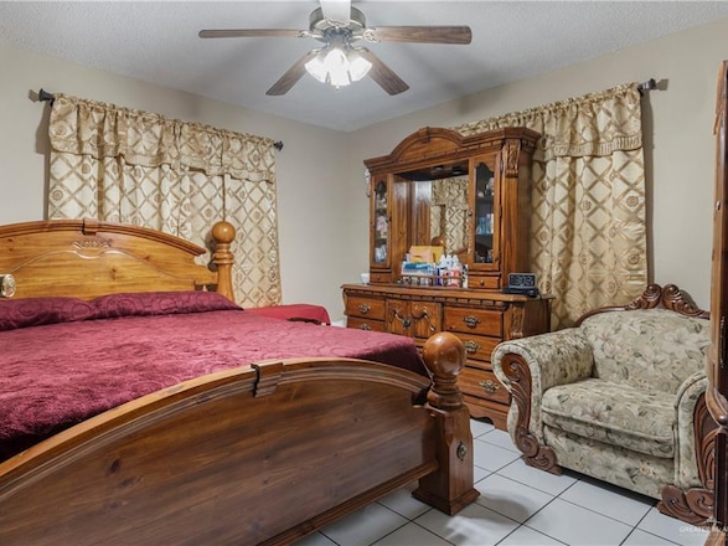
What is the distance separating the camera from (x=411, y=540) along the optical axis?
163cm

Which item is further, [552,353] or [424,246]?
[424,246]

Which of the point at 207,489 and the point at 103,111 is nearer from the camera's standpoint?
the point at 207,489

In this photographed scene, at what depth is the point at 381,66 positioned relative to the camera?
7.55 feet

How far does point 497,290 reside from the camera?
2990mm

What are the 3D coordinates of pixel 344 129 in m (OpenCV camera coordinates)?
(-0.20, -1.45, 4.47)

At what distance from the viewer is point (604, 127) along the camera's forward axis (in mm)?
2801

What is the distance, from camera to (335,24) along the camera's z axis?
6.64ft

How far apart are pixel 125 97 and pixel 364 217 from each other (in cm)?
223

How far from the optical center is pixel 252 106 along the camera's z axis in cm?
375

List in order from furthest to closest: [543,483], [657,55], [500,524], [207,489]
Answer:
[657,55] → [543,483] → [500,524] → [207,489]

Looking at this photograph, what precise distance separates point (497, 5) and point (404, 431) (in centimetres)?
216

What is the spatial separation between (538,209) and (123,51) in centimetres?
295

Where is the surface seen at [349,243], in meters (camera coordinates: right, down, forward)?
(-0.15, -0.30, 4.50)

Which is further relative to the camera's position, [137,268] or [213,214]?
[213,214]

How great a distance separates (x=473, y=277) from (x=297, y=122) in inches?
88.6

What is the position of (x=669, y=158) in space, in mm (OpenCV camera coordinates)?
(1798, -677, 2644)

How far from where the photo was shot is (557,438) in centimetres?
217

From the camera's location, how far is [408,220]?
3.76 m

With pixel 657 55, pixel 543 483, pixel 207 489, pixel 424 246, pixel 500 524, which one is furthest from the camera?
pixel 424 246

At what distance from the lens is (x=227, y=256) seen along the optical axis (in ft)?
11.3

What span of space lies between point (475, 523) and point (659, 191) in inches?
86.4

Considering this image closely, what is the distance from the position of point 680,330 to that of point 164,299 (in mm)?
2900
